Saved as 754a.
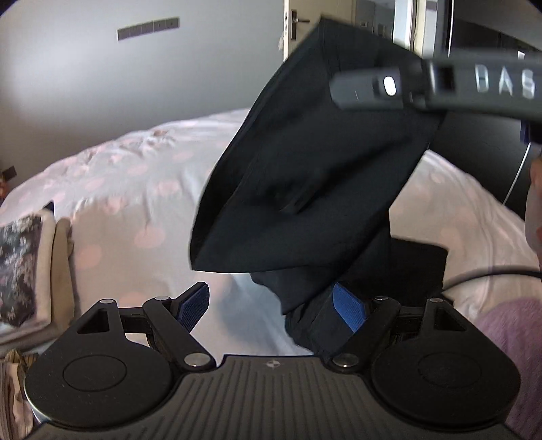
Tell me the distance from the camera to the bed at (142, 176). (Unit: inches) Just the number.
27.0
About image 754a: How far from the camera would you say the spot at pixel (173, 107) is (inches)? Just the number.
63.5
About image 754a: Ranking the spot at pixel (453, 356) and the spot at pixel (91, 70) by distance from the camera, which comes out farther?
spot at pixel (91, 70)
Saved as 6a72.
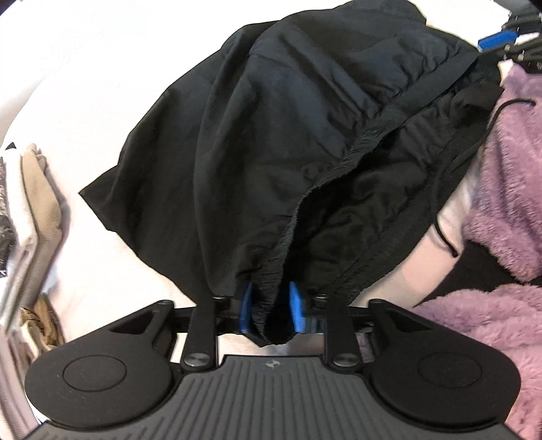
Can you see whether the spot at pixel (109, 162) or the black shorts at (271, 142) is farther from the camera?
spot at pixel (109, 162)
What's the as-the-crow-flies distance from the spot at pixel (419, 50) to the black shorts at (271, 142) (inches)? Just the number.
9.0
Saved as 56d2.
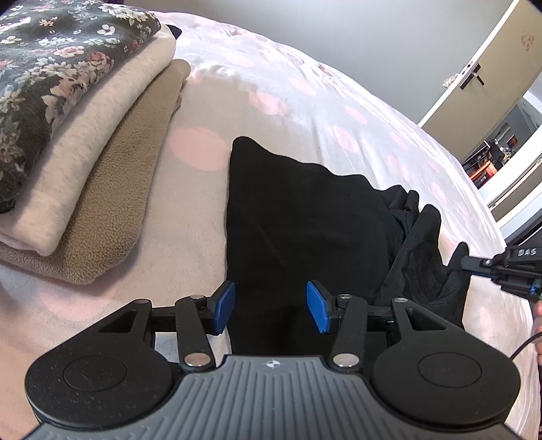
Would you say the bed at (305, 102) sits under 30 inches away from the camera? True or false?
True
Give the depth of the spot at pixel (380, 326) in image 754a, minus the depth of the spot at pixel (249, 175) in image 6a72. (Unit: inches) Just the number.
-4.9
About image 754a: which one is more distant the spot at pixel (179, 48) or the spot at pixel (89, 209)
spot at pixel (179, 48)
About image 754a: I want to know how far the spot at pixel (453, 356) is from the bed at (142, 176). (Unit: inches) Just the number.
31.5
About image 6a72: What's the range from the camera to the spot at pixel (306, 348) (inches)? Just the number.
7.4
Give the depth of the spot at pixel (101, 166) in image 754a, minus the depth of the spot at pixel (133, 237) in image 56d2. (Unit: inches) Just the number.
23.6
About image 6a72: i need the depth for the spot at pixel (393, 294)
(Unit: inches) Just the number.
7.6
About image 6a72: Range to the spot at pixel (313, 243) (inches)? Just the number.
7.5
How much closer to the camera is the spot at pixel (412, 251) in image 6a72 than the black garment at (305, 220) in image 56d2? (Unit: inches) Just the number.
2.2
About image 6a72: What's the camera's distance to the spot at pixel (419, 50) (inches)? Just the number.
8.3
